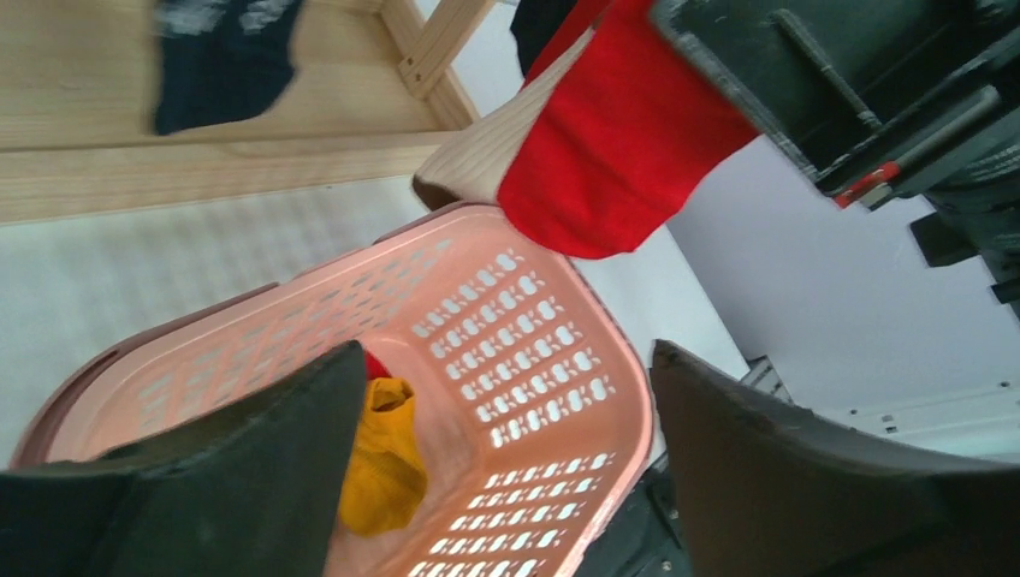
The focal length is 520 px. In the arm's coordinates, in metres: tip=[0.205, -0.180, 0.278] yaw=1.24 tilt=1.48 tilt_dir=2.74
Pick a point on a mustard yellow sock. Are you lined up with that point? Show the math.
Mustard yellow sock: pixel (379, 458)
Going straight down, the gripper lands at: (266, 505)
Error right in the image ~ 0.059 m
Error up in the image ~ 0.031 m
Image right, in the arm's axes = (cos(yaw), sin(yaw)) = (cos(1.24), sin(1.24)) = (0.325, 0.946)
Image up, in the arm's axes = (-sin(yaw), cos(yaw)) = (-0.946, 0.325)
Move = error right * image right + error up * image up = 0.059 * (0.325, 0.946) + 0.031 * (-0.946, 0.325) = (-0.010, 0.066) m
New position = tip + move = (0.205, -0.180) + (-0.010, 0.066) = (0.195, -0.114) m
Distance to move = sqrt((-0.010)**2 + 0.066**2) = 0.067 m
Lined up (within 0.02 m)? 0.067 >= 0.02, so no
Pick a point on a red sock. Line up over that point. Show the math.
Red sock: pixel (614, 168)
Going straight down, the gripper lands at: (266, 505)
Error right in the image ~ 0.043 m
Error up in the image ~ 0.088 m
Image right, in the arm's axes = (cos(yaw), sin(yaw)) = (cos(1.24), sin(1.24)) = (0.325, 0.946)
Image up, in the arm's axes = (-sin(yaw), cos(yaw)) = (-0.946, 0.325)
Move = error right * image right + error up * image up = 0.043 * (0.325, 0.946) + 0.088 * (-0.946, 0.325) = (-0.069, 0.069) m
New position = tip + move = (0.205, -0.180) + (-0.069, 0.069) = (0.136, -0.111) m
Distance to move = sqrt((-0.069)**2 + 0.069**2) = 0.098 m
Lined up before the move (within 0.02 m)? 0.098 >= 0.02, so no
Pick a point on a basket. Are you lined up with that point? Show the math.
Basket: pixel (531, 348)
Going straight down, the gripper lands at: (266, 505)
Error right in the image ~ 0.137 m
Error up in the image ~ 0.108 m
Image right, in the arm's axes = (cos(yaw), sin(yaw)) = (cos(1.24), sin(1.24)) = (0.325, 0.946)
Image up, in the arm's axes = (-sin(yaw), cos(yaw)) = (-0.946, 0.325)
Move = error right * image right + error up * image up = 0.137 * (0.325, 0.946) + 0.108 * (-0.946, 0.325) = (-0.058, 0.165) m
New position = tip + move = (0.205, -0.180) + (-0.058, 0.165) = (0.147, -0.015) m
Distance to move = sqrt((-0.058)**2 + 0.165**2) = 0.175 m
Lined up (within 0.02 m)? 0.175 >= 0.02, so no
